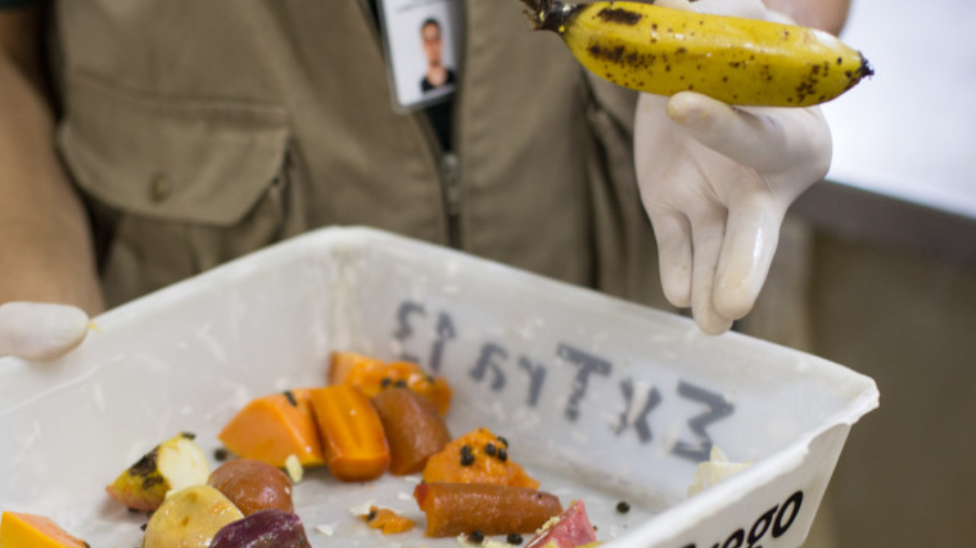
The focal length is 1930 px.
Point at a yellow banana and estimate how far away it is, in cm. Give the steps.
Location: (698, 52)
Edge pixels: (527, 16), (872, 74)
Span in pixels = √((872 − 527)² + (74 − 16)²) = 350 px
Physical span ≈ 14.2 cm
Depth = focal length × physical span / span in pixels = 1930 × 14.2 / 350 = 78.3 cm
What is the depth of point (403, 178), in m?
1.025
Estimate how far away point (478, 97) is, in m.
1.000
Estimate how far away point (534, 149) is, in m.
1.028
